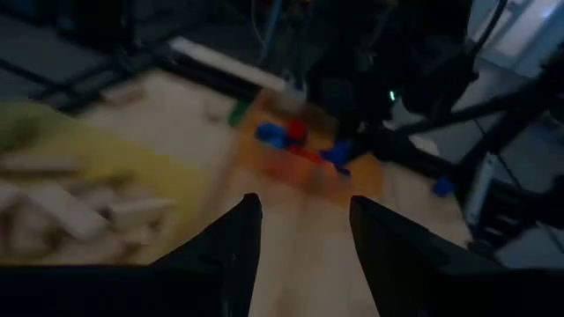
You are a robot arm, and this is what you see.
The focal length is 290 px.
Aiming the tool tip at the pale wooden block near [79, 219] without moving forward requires 21 cm left and 9 cm down.
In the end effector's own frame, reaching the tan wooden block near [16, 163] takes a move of 33 cm left, 6 cm down and 22 cm forward.
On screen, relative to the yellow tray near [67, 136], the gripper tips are lower.
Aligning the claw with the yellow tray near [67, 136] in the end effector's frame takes 29 cm left and 4 cm down.
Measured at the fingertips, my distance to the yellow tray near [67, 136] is 39 cm.
